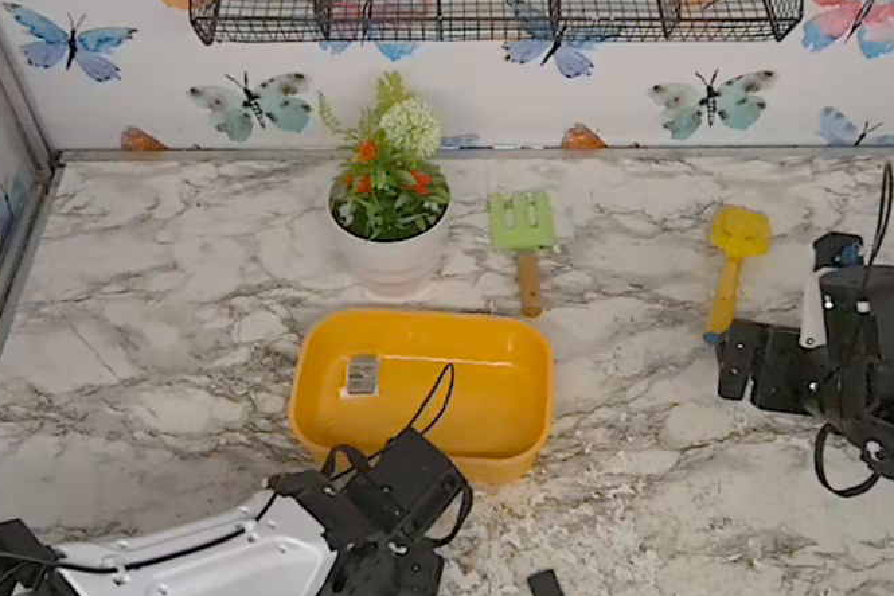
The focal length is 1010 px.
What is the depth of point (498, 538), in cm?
92.8
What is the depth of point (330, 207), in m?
1.043
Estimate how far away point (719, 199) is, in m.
1.196
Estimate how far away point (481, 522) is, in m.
0.938
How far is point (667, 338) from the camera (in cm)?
107.1
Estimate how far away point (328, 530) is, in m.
0.624
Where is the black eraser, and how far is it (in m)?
(543, 584), 0.893 m
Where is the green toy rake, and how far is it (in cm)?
(527, 226), 116.5 cm
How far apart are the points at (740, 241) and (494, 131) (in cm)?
33.4
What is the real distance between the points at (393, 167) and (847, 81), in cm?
55.6
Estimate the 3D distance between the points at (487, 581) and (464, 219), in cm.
42.9
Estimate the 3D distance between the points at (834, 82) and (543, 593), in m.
0.681
